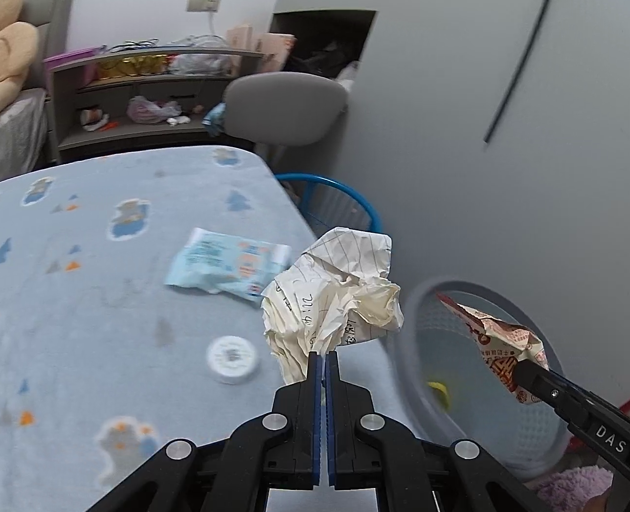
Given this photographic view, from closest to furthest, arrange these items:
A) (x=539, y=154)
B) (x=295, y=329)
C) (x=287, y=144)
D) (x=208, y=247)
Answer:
(x=295, y=329), (x=208, y=247), (x=539, y=154), (x=287, y=144)

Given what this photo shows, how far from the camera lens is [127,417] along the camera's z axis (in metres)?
0.16

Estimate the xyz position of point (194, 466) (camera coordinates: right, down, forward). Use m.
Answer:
(-0.031, 0.051, 0.057)

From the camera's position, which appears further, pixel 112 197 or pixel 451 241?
pixel 451 241

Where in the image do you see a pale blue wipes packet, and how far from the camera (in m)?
(229, 265), 0.269 m

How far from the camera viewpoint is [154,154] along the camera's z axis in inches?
18.33

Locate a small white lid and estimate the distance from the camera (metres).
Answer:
(234, 359), 0.215 metres

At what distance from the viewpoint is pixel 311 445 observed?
0.221ft

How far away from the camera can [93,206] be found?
326 mm

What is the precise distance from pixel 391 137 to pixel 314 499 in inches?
29.80

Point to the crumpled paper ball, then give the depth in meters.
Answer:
(336, 303), 0.137 meters

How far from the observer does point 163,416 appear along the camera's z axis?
17.3cm

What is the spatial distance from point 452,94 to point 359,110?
33.3 cm

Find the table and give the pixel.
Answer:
[50, 303]

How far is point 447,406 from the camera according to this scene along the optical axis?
430 millimetres

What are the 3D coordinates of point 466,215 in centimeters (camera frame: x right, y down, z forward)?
(30.3, -8.9, 54.8)

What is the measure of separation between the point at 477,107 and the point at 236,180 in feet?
1.56

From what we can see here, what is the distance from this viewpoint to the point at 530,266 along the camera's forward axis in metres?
0.43

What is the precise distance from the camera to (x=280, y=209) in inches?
16.09

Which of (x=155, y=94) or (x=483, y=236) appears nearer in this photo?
(x=483, y=236)

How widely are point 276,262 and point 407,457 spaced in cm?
24.2
